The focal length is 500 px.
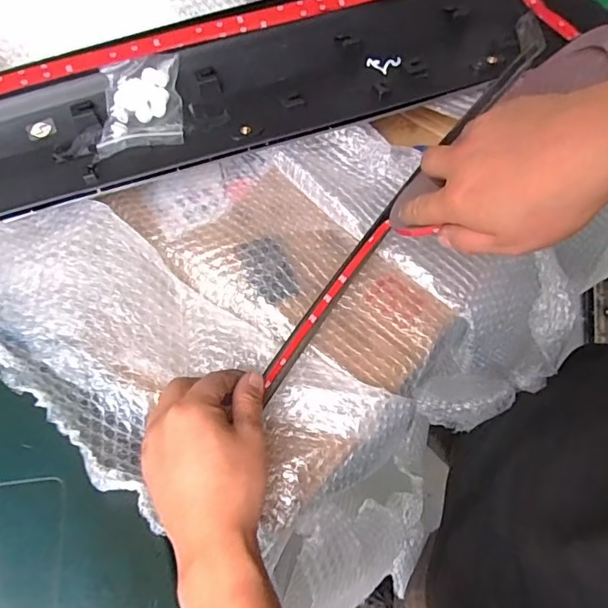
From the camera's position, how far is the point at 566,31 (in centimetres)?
54.2

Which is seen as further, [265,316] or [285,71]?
[285,71]

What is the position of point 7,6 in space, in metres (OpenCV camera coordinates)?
(-0.311, -0.312, 0.525)

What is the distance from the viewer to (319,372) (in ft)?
1.283

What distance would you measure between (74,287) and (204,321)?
102mm

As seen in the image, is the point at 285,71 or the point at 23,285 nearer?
the point at 23,285

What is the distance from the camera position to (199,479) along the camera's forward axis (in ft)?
0.917

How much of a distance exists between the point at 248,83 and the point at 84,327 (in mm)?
296

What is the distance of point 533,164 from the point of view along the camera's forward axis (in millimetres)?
256

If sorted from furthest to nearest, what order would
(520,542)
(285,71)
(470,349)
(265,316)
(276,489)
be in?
(285,71)
(470,349)
(265,316)
(276,489)
(520,542)

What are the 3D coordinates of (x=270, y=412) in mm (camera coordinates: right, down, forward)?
(-25, 82, 377)

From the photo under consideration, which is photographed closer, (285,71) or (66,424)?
(66,424)

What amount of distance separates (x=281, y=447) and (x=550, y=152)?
0.255 m

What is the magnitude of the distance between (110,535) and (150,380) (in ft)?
0.355

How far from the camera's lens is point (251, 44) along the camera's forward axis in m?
0.506

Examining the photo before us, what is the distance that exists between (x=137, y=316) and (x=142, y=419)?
0.079 m

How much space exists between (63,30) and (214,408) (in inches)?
18.22

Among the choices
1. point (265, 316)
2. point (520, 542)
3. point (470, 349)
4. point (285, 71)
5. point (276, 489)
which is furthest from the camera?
point (285, 71)

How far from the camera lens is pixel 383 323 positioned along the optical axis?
42.6 cm

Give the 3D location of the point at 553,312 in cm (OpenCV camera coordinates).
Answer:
(22.9, 0.8, 45.9)

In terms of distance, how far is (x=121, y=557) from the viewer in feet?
1.097

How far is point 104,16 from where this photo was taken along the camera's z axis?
526 mm

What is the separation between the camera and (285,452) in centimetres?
36.3
